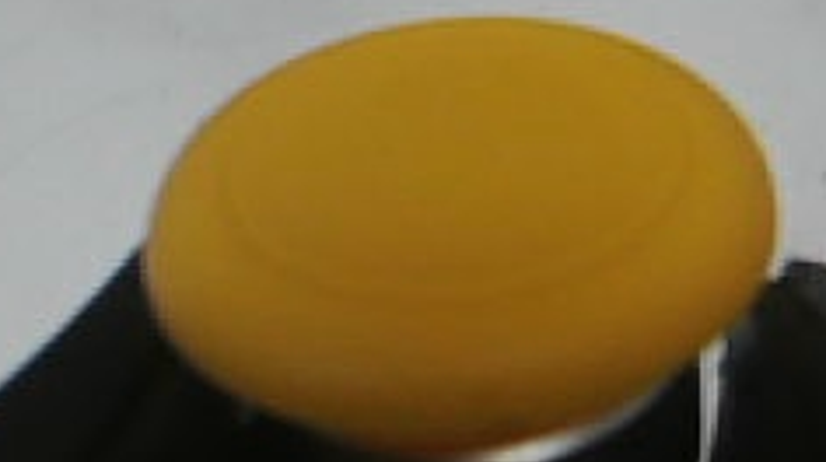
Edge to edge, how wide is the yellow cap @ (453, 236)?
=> 3.9cm
